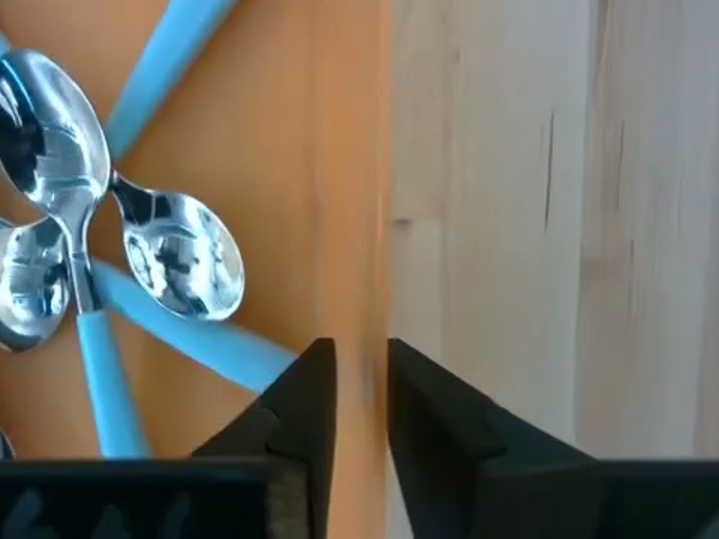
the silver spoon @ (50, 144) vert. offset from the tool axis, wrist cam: 4.4 cm up.
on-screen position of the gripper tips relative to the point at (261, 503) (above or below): Above.
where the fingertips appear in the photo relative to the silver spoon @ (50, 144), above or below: Below.
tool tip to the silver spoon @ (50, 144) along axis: 3.1 cm.
